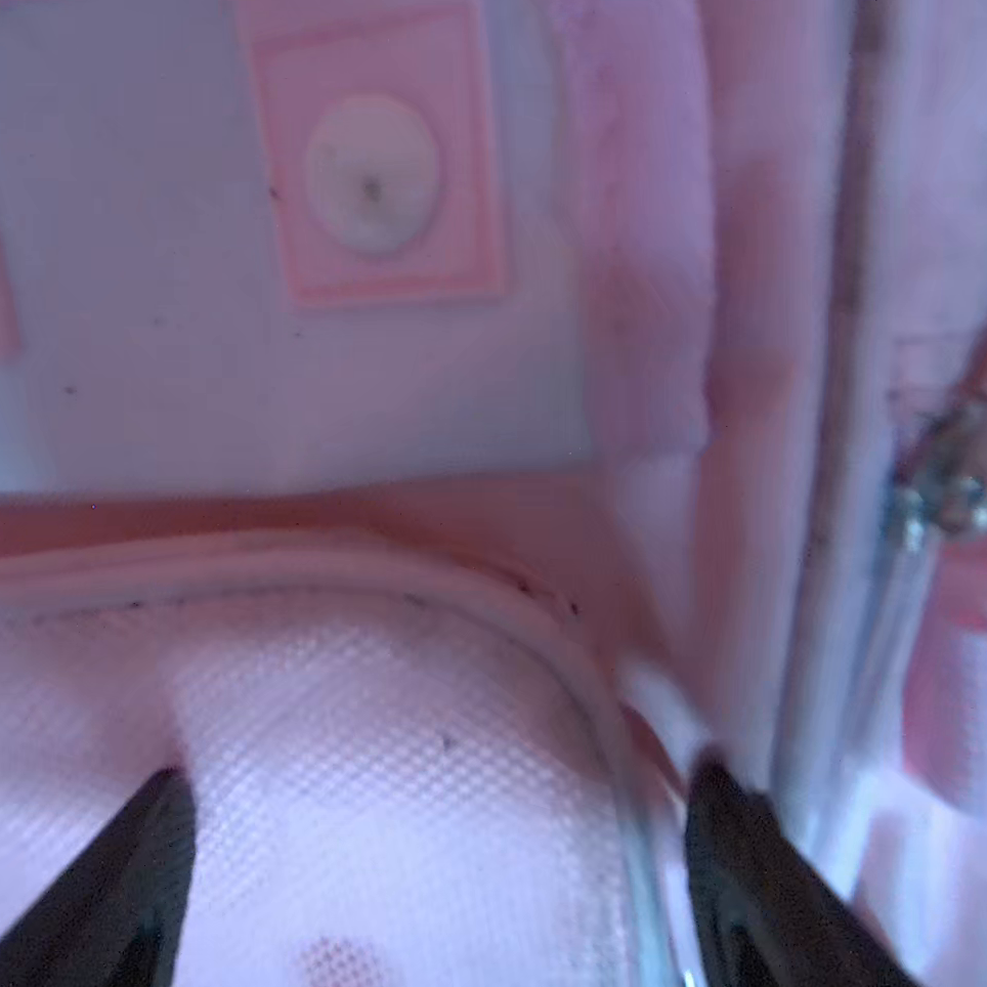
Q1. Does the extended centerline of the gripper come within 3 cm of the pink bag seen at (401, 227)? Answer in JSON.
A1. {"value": false}

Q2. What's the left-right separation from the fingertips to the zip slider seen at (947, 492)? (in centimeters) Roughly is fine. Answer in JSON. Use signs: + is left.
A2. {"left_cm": -5}

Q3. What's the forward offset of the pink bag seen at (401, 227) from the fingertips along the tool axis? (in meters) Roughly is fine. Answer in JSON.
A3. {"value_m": 0.01}

